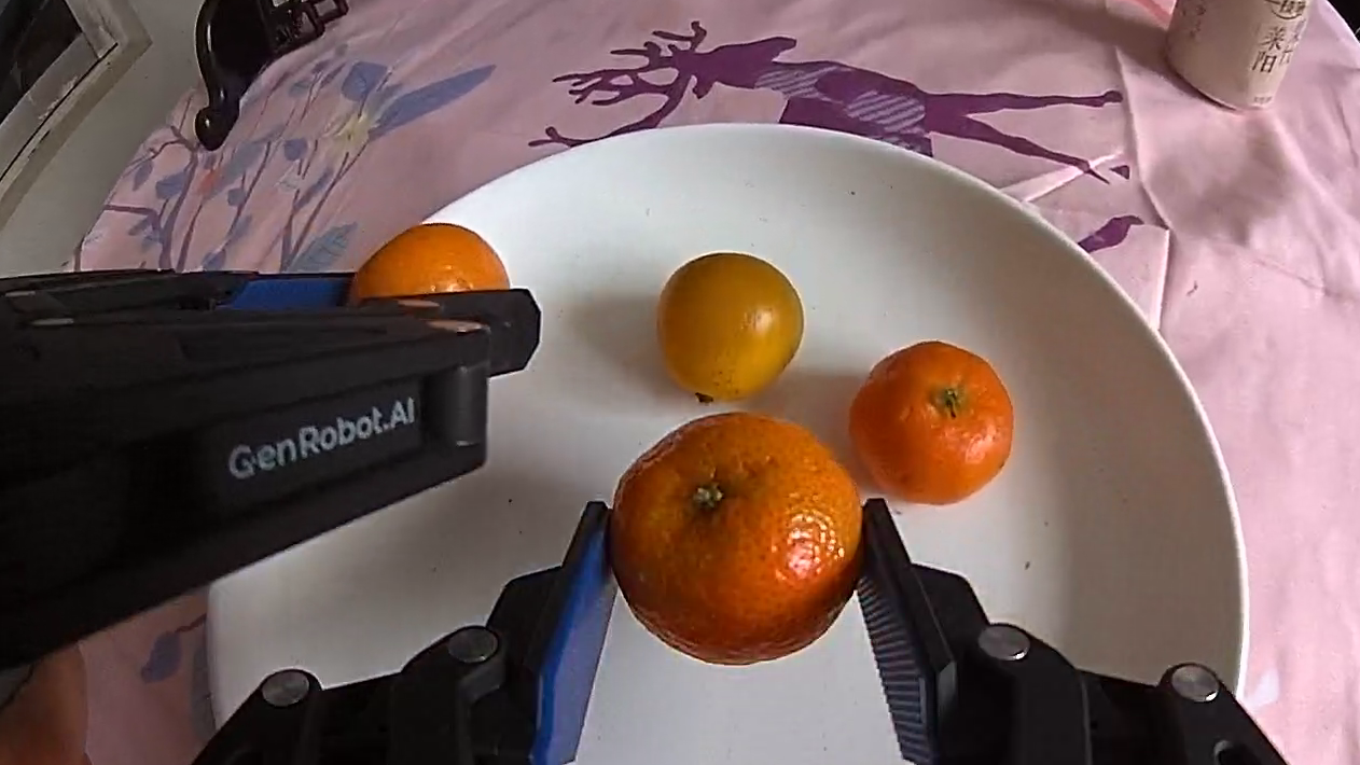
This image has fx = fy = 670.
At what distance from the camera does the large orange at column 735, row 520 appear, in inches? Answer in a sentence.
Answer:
From the lens, the large orange at column 735, row 520 is about 3.9 inches away.
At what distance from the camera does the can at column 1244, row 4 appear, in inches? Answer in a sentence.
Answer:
From the lens, the can at column 1244, row 4 is about 7.7 inches away.
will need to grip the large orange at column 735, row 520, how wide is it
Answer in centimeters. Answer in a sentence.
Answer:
The span of the large orange at column 735, row 520 from edge to edge is 4.1 centimeters.
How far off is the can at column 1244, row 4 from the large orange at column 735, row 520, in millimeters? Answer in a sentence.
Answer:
The large orange at column 735, row 520 and the can at column 1244, row 4 sit about 298 millimeters from each other.
